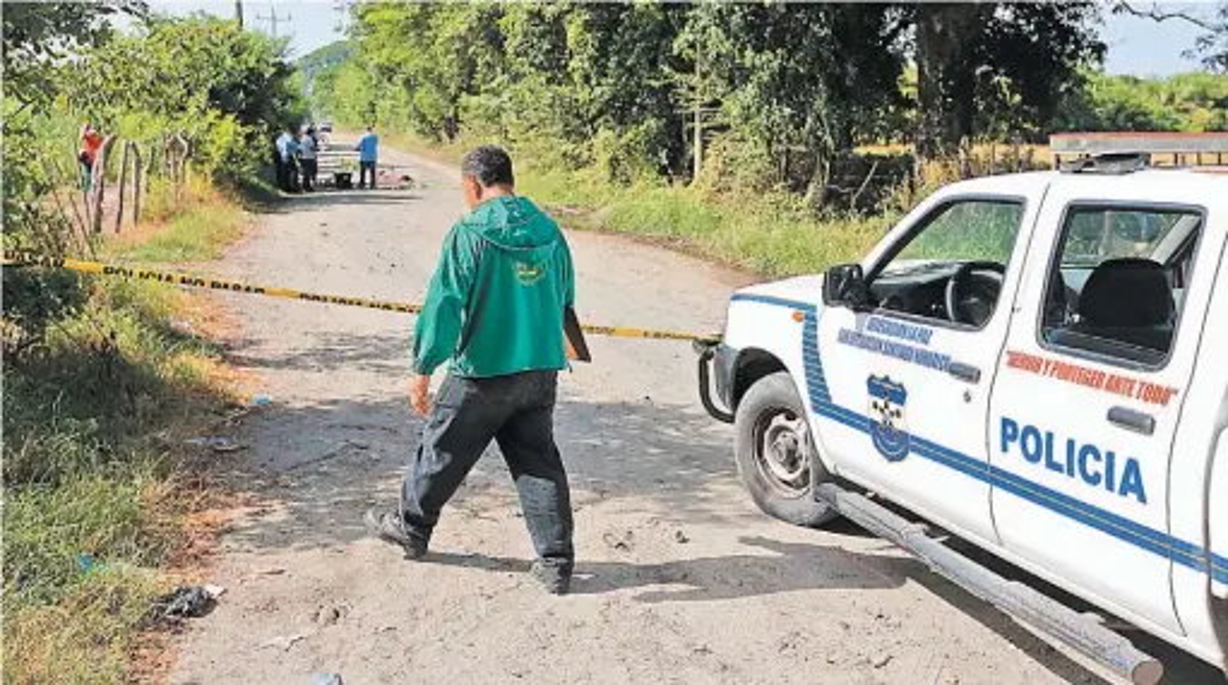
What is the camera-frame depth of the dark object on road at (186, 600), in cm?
487.3
